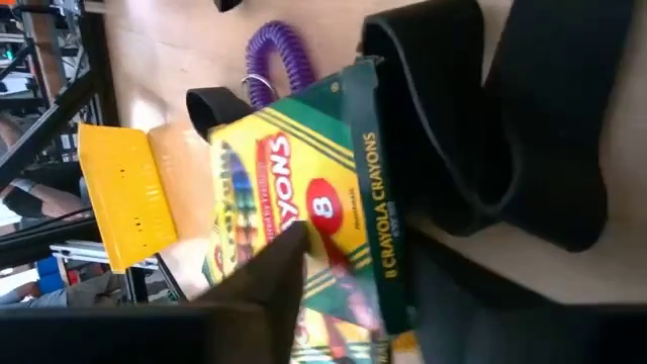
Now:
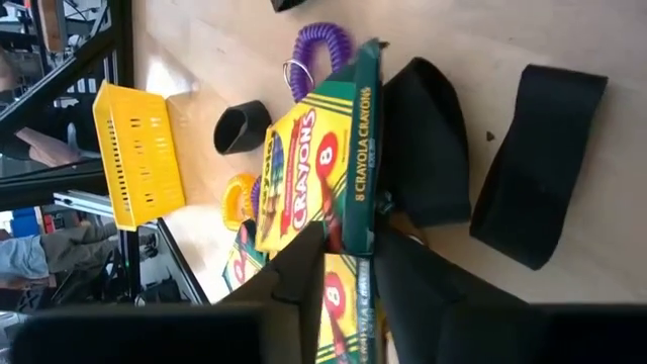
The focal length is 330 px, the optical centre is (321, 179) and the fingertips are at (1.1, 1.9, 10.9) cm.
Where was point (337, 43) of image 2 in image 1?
[287, 47]
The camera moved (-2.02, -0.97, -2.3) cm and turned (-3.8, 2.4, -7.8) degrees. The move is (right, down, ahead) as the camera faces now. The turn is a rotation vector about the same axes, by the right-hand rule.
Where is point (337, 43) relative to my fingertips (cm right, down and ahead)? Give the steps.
In image 1: (287, 47)
Lens distortion: small
Without the rotation = (287, 47) rotated by (3.8, -2.4, 7.8) degrees = (292, 16)
Disparity in x = 292 - 337 = -45 px
Pixels from centre = 292 - 321 = -29 px
Depth = (focal length · move right - pixels from centre · move ahead) / disparity = (330 · (-2.02) - (-29) · (-2.3)) / (-45) = (-666.6 - 66.7) / (-45) = -733.3 / (-45) = 16.3 cm
Right of the camera = (x - centre x) · depth / focal length = (337 - 321) · 16.3 / 330 = 0.8 cm
Down from the camera = (y - centre y) · depth / focal length = (43 - 179) · 16.3 / 330 = -6.7 cm
Offset = (right, down, depth) - fingertips = (0.8, -6.7, 16.3) - (1.1, 1.9, 10.9) = (-0.3, -8.6, 5.4) cm
Between the fingers? no
